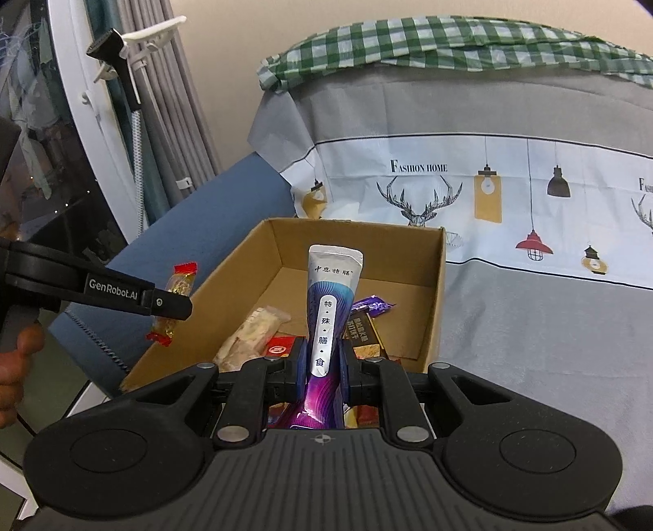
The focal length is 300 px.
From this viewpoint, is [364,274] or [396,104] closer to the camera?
[364,274]

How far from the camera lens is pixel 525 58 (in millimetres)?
406

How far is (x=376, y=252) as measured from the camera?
0.436m

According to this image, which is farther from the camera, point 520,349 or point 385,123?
point 385,123

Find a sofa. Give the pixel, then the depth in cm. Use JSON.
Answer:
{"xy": [530, 327], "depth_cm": 36.2}

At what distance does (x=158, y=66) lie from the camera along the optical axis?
27.68 inches

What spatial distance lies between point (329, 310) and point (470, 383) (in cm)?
6.8

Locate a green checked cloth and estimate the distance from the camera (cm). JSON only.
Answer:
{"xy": [429, 45], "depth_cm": 47.2}

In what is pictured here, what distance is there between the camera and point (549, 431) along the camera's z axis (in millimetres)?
47

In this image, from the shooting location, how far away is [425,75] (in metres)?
0.518

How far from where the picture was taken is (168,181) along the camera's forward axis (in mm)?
829

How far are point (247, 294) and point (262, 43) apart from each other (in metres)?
0.770

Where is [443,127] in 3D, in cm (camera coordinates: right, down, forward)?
(25.1, -30.8, 56.0)

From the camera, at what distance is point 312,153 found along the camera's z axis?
2.062 ft

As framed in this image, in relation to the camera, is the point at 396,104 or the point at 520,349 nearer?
the point at 520,349

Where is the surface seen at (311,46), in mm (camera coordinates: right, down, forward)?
(-30, -521, 562)

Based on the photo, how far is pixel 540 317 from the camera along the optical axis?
0.367m

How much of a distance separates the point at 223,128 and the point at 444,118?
2.518 ft

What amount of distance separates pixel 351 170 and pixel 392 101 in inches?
7.21
